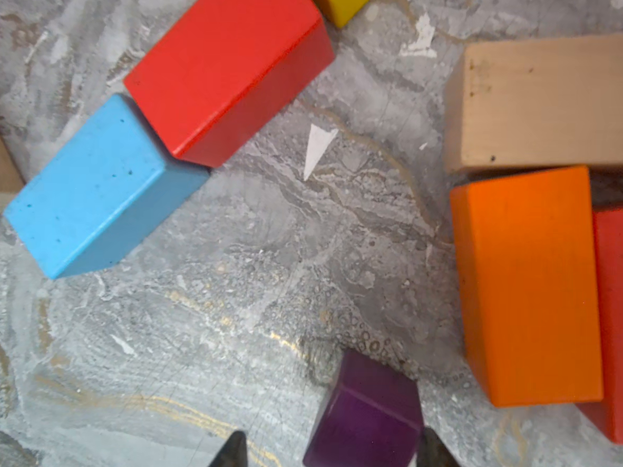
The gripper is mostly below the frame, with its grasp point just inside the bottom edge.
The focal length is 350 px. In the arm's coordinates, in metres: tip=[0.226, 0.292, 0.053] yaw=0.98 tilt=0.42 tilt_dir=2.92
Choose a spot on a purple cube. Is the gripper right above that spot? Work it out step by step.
Purple cube: pixel (361, 450)
Spot straight below the gripper: (343, 427)
Offset right in the image ≈ 0.005 m
Offset up in the image ≈ -0.006 m
Image right, in the arm's axes = (cos(yaw), sin(yaw)) = (cos(0.98), sin(0.98)) = (0.557, 0.830)
Image up, in the arm's axes = (-sin(yaw), cos(yaw)) = (-0.830, 0.557)
Move = offset right · image right + offset up · image up = 0.005 · (0.557, 0.830) + (-0.006) · (-0.830, 0.557) = (0.008, 0.001) m
Target = tip + move = (0.226, 0.292) + (0.008, 0.001) = (0.234, 0.293) m
Length of the move = √(0.008² + 0.001²) = 0.008 m
Lined up (within 0.02 m)? 0.008 < 0.02, so yes
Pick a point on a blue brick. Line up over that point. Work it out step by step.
Blue brick: pixel (104, 193)
Spot straight below the gripper: (343, 427)
Offset right in the image ≈ -0.078 m
Offset up in the image ≈ 0.066 m
Image right, in the arm's axes = (cos(yaw), sin(yaw)) = (cos(0.98), sin(0.98)) = (0.557, 0.830)
Image up, in the arm's axes = (-sin(yaw), cos(yaw)) = (-0.830, 0.557)
Move = offset right · image right + offset up · image up = -0.078 · (0.557, 0.830) + 0.066 · (-0.830, 0.557) = (-0.098, -0.028) m
Target = tip + move = (0.226, 0.292) + (-0.098, -0.028) = (0.128, 0.264) m
Length of the move = √((-0.098)² + (-0.028)²) = 0.102 m
Already lined up (within 0.02 m)? 0.102 ≥ 0.02, so no
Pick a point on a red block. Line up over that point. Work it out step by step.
Red block: pixel (245, 50)
Spot straight below the gripper: (343, 427)
Offset right in the image ≈ -0.029 m
Offset up in the image ≈ 0.104 m
Image right, in the arm's axes = (cos(yaw), sin(yaw)) = (cos(0.98), sin(0.98)) = (0.557, 0.830)
Image up, in the arm's axes = (-sin(yaw), cos(yaw)) = (-0.830, 0.557)
Move = offset right · image right + offset up · image up = -0.029 · (0.557, 0.830) + 0.104 · (-0.830, 0.557) = (-0.102, 0.034) m
Target = tip + move = (0.226, 0.292) + (-0.102, 0.034) = (0.124, 0.326) m
Length of the move = √((-0.102)² + 0.034²) = 0.108 m
Already lined up (within 0.02 m)? 0.108 ≥ 0.02, so no
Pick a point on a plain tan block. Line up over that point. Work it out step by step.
Plain tan block: pixel (600, 101)
Spot straight below the gripper: (343, 427)
Offset right in the image ≈ 0.065 m
Offset up in the image ≈ 0.086 m
Image right, in the arm's axes = (cos(yaw), sin(yaw)) = (cos(0.98), sin(0.98)) = (0.557, 0.830)
Image up, in the arm's axes = (-sin(yaw), cos(yaw)) = (-0.830, 0.557)
Move = offset right · image right + offset up · image up = 0.065 · (0.557, 0.830) + 0.086 · (-0.830, 0.557) = (-0.035, 0.102) m
Target = tip + move = (0.226, 0.292) + (-0.035, 0.102) = (0.191, 0.394) m
Length of the move = √((-0.035)² + 0.102²) = 0.108 m
Already lined up (within 0.02 m)? 0.108 ≥ 0.02, so no
